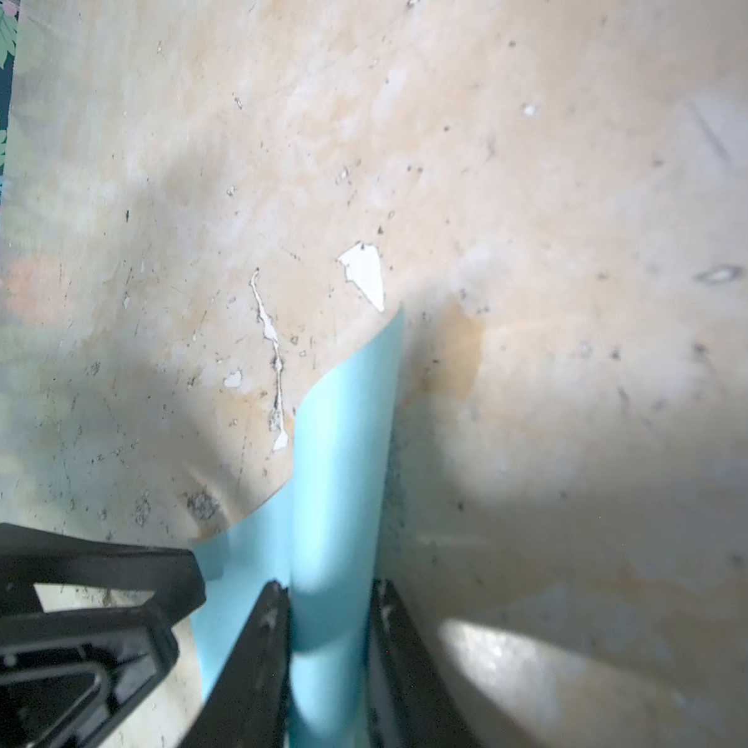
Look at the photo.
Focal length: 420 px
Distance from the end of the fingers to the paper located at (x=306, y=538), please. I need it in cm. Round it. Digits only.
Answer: 2
